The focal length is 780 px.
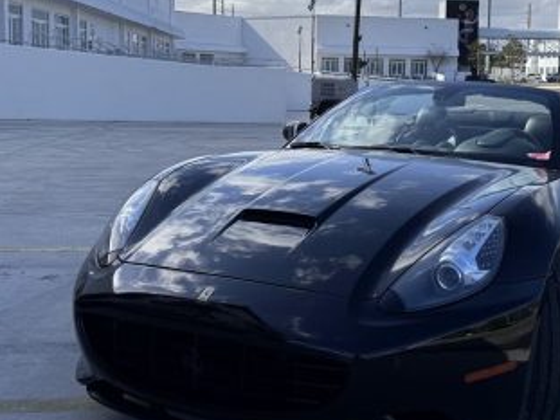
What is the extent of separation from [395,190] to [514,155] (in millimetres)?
956

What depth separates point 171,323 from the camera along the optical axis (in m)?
2.61

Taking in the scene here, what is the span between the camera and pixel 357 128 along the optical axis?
429 centimetres

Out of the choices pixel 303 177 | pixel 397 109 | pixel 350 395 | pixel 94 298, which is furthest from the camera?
pixel 397 109

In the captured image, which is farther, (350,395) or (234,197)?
(234,197)

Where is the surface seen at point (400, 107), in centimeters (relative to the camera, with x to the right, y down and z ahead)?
(69, -59, 444)

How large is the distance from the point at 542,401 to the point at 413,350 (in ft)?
2.47

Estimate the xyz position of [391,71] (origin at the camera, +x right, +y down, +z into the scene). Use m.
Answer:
(10.35, -12.90, 71.65)

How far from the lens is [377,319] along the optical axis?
246 cm

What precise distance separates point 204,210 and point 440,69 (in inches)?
2802

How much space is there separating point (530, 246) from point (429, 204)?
0.41 metres

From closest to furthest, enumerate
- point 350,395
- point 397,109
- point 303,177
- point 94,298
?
point 350,395
point 94,298
point 303,177
point 397,109

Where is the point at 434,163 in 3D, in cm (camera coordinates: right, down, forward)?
(71, -21, 357)

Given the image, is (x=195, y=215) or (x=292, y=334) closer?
(x=292, y=334)

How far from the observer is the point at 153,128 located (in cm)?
1877

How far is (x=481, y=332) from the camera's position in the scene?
2.49 meters

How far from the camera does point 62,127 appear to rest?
1825cm

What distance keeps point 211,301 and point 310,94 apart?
22.7 m

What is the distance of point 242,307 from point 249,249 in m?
0.31

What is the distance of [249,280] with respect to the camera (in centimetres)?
261

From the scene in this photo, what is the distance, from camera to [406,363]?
2408mm

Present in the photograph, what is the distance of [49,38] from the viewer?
34.9 metres

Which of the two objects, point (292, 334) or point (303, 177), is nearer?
point (292, 334)
